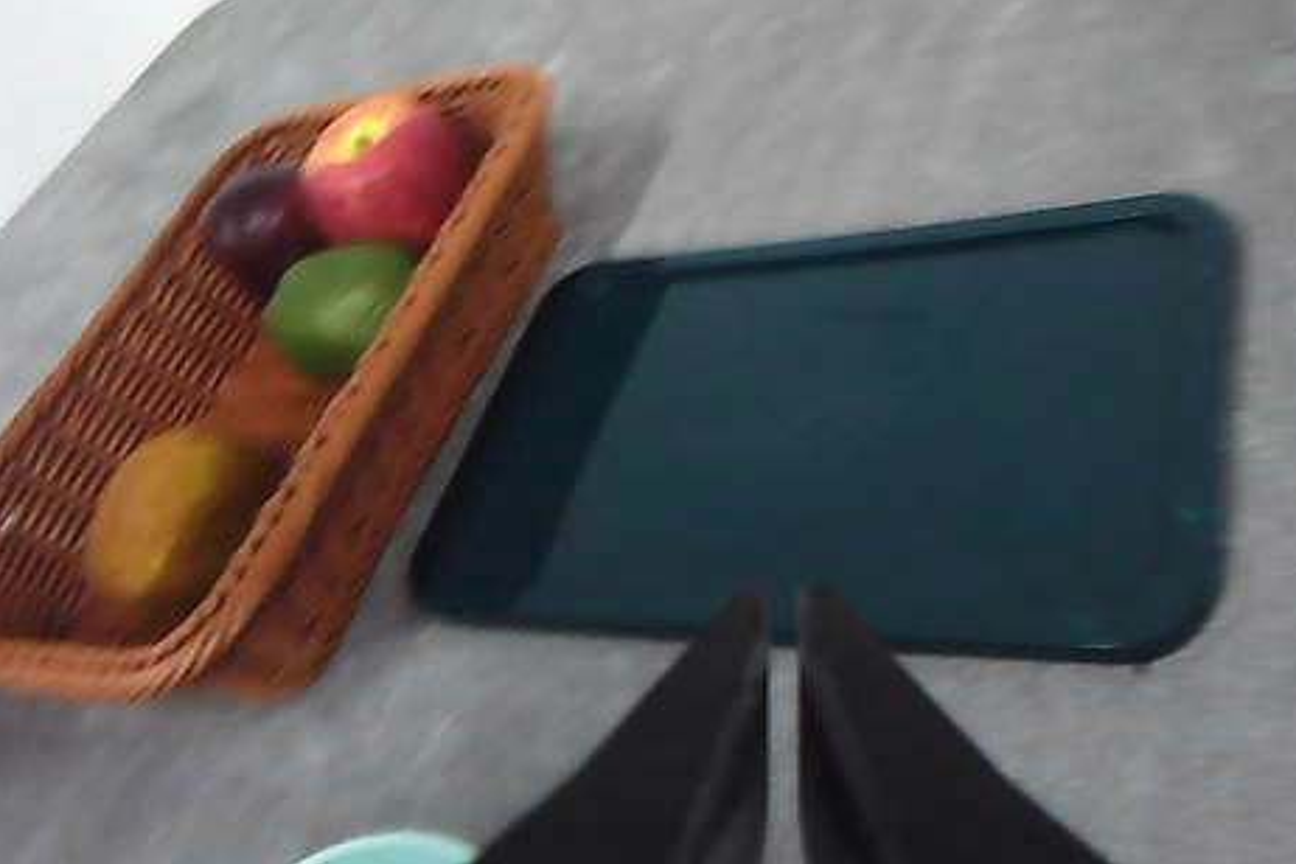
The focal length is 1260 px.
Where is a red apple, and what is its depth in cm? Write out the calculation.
Position in the image: (391, 166)
Edges: (344, 241), (424, 107)
Size in the image = sqrt((424 - 344)**2 + (241 - 107)**2) = 156 px
Physical size ~ 6.4 cm
Depth = focal length * physical size / size in the image = 1260 * 6.4 / 156 = 51.7 cm
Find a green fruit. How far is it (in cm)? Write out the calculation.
Position in the image: (335, 298)
Edges: (295, 359), (367, 245)
Size in the image = sqrt((367 - 295)**2 + (359 - 245)**2) = 135 px
Physical size ~ 5.1 cm
Depth = focal length * physical size / size in the image = 1260 * 5.1 / 135 = 47.6 cm
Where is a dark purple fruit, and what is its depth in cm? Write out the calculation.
Position in the image: (259, 223)
Edges: (222, 264), (299, 191)
Size in the image = sqrt((299 - 222)**2 + (264 - 191)**2) = 106 px
Physical size ~ 4.7 cm
Depth = focal length * physical size / size in the image = 1260 * 4.7 / 106 = 55.9 cm
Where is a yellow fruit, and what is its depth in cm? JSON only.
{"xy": [178, 509], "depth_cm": 43.7}
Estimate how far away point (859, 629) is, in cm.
11.2
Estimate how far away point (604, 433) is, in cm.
44.4
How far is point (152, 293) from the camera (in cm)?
54.8
